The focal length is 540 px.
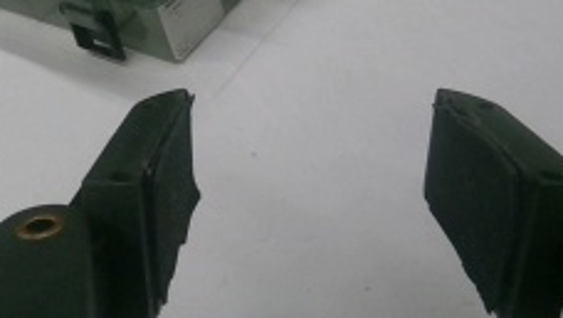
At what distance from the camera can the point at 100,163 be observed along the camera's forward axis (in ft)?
0.254

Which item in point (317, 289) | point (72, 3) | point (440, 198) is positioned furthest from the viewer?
point (72, 3)

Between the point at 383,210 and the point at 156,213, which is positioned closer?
the point at 156,213

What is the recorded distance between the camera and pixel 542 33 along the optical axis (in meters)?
0.210

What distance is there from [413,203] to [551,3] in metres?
0.116

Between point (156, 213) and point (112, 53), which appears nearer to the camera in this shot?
point (156, 213)

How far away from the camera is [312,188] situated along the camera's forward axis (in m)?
0.180

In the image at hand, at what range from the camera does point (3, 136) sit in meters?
0.218

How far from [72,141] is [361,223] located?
0.118m

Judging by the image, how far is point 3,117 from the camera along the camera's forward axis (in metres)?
0.227

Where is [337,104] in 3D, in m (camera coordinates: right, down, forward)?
(0.021, -0.021, 0.201)

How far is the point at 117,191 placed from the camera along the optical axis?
7.2 cm

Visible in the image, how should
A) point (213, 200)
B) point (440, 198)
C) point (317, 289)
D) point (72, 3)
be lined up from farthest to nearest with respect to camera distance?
point (72, 3)
point (213, 200)
point (317, 289)
point (440, 198)

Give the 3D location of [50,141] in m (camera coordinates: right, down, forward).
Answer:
(-0.093, -0.007, 0.213)

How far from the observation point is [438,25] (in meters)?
0.221

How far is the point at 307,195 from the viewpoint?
0.178 meters

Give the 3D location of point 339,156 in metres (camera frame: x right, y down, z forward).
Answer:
(0.020, -0.001, 0.186)

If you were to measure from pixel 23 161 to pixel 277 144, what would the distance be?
0.331 ft

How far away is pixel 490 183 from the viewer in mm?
80

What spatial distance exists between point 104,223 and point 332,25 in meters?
0.176

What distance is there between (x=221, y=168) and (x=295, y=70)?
0.055 meters

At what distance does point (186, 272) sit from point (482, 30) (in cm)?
14.8

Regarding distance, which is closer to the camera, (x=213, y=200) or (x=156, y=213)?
(x=156, y=213)
